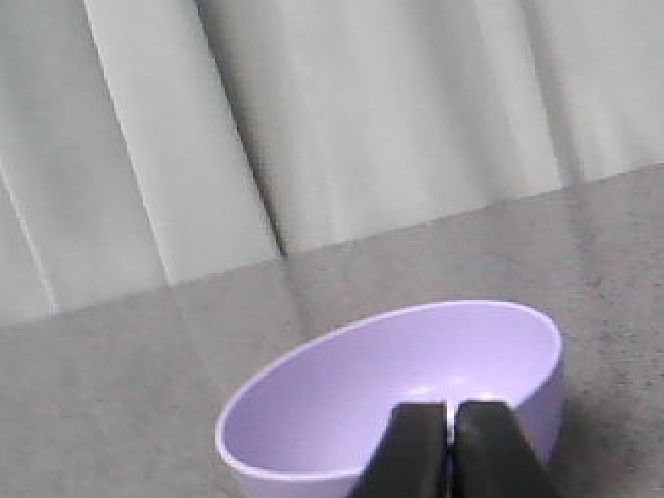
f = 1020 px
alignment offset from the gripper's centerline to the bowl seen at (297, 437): 6cm left, then 16cm down.
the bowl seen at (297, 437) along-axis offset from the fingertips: 25cm.
